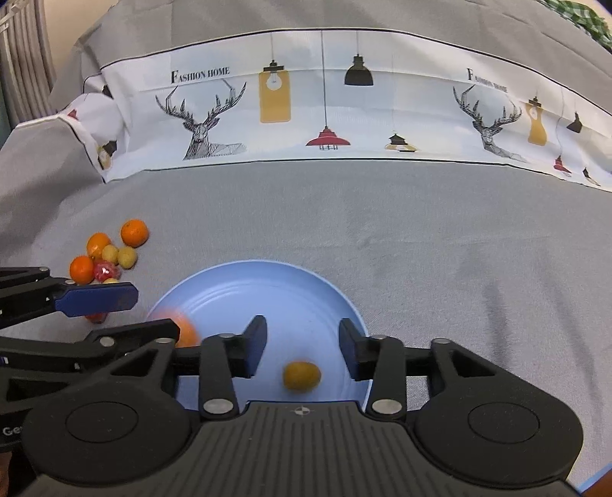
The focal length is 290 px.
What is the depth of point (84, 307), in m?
0.13
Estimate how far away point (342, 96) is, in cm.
49.5
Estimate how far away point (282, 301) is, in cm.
26.5
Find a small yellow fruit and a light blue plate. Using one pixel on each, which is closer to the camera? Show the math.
Small yellow fruit: pixel (301, 376), depth ~ 19.5 cm
Light blue plate: pixel (267, 283), depth ~ 27.3 cm
Comparison: 19.5 < 27.3
Answer: small yellow fruit
